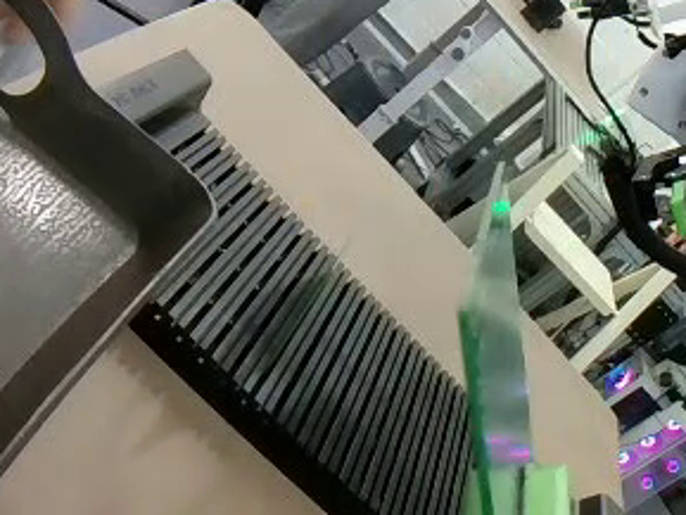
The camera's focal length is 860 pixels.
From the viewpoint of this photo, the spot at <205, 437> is 433 millimetres away.
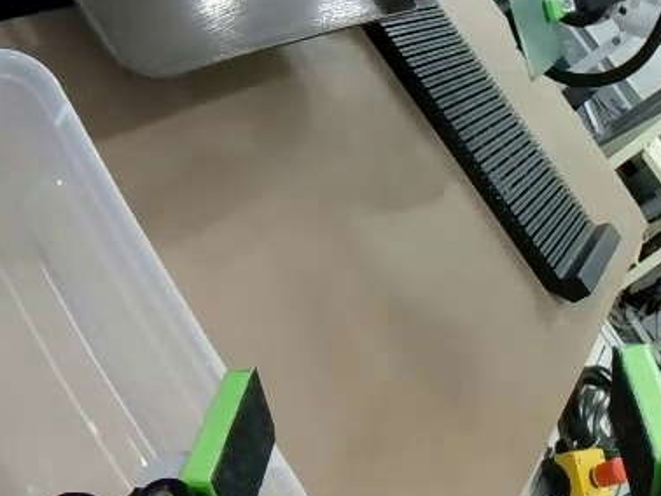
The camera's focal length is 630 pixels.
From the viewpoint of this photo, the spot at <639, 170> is 2353 millimetres away.
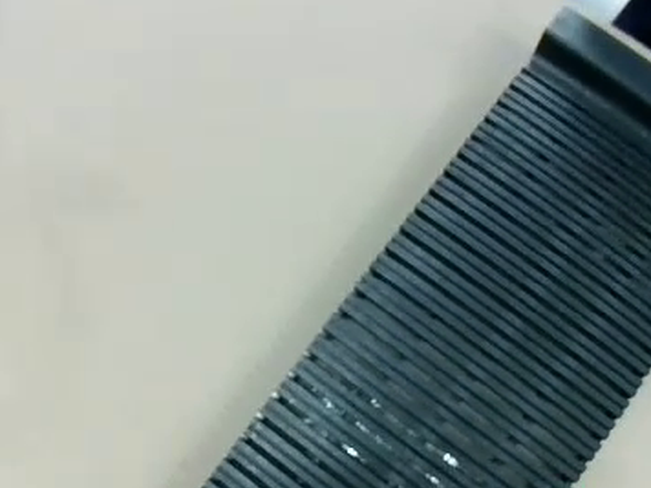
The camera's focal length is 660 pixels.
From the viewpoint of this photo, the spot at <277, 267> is 427 millimetres away.
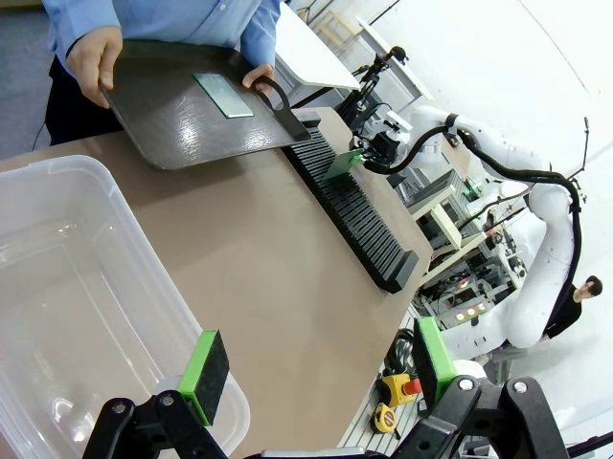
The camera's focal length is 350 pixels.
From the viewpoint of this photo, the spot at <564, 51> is 2713 millimetres away.
